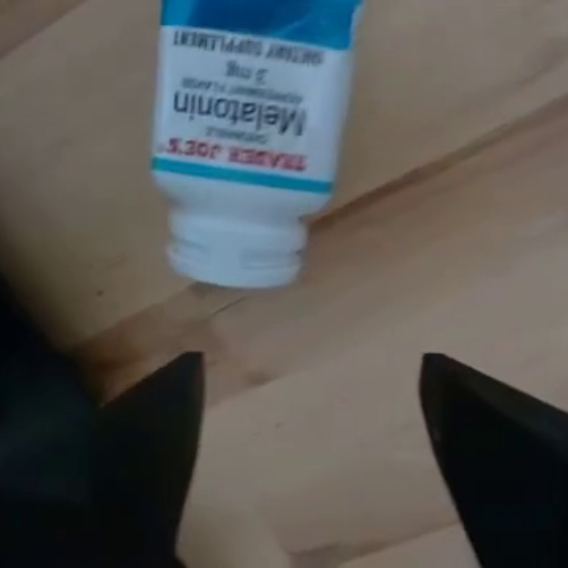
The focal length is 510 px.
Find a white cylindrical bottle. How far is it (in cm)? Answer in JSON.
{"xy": [253, 97], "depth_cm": 12.2}
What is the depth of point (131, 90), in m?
0.160
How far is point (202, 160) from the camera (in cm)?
12.7
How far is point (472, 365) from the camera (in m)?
0.185
